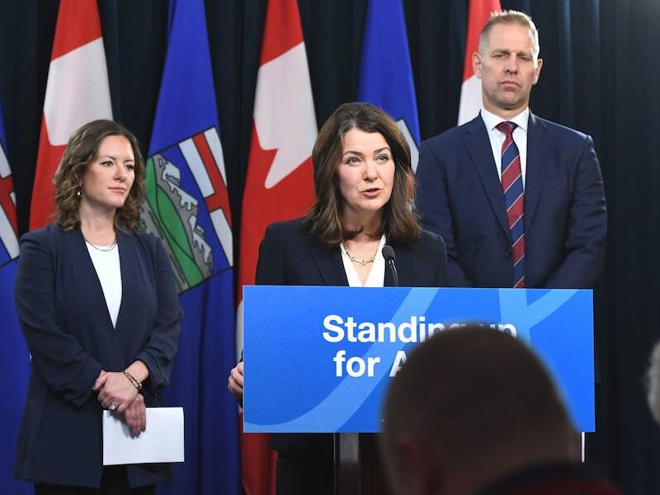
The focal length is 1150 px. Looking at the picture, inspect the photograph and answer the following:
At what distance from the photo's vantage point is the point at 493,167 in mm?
4430

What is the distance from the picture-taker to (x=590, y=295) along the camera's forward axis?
2.63 meters

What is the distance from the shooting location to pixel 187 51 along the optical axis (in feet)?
17.5

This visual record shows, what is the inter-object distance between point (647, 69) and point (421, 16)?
124 cm

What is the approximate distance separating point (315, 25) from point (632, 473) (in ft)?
9.14

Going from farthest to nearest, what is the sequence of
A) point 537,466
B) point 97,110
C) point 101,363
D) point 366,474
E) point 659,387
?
point 97,110
point 101,363
point 366,474
point 659,387
point 537,466

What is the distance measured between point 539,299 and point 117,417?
172 cm

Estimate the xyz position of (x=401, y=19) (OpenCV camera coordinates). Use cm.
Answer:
(35, -111, 558)

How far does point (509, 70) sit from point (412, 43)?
4.80 feet

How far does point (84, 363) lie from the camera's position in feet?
12.3

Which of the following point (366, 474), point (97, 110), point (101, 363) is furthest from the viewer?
point (97, 110)

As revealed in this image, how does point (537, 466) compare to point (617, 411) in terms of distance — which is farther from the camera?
point (617, 411)

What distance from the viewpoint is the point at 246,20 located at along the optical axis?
18.3 feet

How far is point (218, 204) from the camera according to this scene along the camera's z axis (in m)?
5.23

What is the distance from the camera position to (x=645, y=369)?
594 centimetres

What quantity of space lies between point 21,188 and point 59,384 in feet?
5.91

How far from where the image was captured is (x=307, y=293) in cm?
251

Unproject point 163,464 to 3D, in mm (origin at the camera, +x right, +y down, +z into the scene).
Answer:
(-560, 732, 3873)

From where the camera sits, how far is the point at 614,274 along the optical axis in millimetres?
5916

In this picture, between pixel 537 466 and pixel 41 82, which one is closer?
pixel 537 466

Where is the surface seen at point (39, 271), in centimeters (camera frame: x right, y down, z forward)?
(-98, 8, 389)

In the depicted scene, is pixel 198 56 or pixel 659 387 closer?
pixel 659 387

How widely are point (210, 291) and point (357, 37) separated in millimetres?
1494
